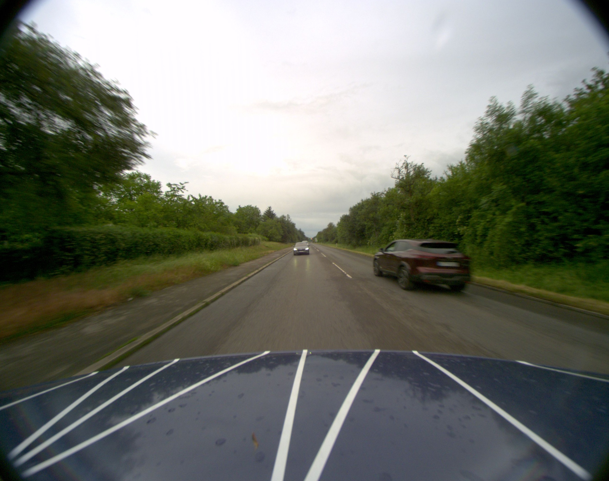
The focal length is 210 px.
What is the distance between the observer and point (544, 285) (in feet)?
23.5

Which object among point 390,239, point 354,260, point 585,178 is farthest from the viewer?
point 390,239

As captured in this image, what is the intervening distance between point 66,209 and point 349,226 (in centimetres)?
3631

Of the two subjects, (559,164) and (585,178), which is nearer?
(585,178)

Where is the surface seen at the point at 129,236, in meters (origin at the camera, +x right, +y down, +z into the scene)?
(-8.07, -0.30, 9.77)

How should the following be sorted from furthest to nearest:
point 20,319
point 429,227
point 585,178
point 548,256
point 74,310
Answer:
point 429,227, point 548,256, point 585,178, point 74,310, point 20,319

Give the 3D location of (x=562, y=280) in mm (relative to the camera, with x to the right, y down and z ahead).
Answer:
(9163, 1335, 7623)

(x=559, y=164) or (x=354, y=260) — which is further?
(x=354, y=260)

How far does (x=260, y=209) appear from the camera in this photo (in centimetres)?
7965

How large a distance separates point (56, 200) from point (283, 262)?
12.5 meters

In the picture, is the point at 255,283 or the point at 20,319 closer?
the point at 20,319

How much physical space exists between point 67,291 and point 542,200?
17.2 metres

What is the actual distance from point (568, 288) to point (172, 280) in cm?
1302

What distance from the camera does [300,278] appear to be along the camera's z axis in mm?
9360

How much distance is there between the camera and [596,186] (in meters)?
7.58

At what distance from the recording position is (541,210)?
949 centimetres

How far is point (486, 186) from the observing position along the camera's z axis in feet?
37.5

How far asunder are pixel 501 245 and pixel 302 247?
55.6 ft

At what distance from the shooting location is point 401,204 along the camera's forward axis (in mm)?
19018

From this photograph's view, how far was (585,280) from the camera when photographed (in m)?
7.32

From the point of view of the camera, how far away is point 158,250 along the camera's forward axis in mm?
11466

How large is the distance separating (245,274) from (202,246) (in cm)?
766

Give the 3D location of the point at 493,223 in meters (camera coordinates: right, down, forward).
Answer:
(10.01, -1.05, 11.38)
